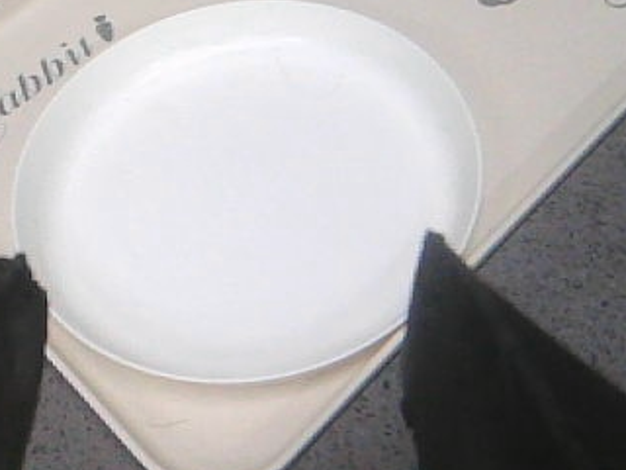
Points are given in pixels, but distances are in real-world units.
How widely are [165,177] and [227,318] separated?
0.072 m

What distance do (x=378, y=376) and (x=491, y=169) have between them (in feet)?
0.324

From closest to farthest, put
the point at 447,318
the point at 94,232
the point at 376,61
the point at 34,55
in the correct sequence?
the point at 447,318, the point at 94,232, the point at 376,61, the point at 34,55

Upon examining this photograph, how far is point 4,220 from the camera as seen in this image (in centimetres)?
39.1

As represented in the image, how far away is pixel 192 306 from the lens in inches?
14.15

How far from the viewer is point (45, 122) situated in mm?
394

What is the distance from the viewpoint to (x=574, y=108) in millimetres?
402

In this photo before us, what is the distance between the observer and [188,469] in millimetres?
329

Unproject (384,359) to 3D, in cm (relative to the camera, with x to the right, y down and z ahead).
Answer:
(2.4, 4.2, 34.0)

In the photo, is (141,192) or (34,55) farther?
(34,55)

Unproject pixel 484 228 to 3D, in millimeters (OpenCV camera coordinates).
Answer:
(64, -3, 371)

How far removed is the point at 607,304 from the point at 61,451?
196mm

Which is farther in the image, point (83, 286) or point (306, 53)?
point (306, 53)

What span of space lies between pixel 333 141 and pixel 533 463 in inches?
12.24

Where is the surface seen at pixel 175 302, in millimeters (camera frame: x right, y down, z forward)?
(-51, 25, 361)

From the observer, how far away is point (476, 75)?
1.365ft

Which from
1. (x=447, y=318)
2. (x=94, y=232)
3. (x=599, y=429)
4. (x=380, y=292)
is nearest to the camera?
(x=599, y=429)

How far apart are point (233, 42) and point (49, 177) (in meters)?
0.104

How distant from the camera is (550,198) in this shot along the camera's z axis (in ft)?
1.249

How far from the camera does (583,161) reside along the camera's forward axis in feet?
1.275

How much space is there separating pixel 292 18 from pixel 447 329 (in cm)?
32.5

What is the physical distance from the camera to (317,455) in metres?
0.332

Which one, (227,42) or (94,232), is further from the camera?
(227,42)
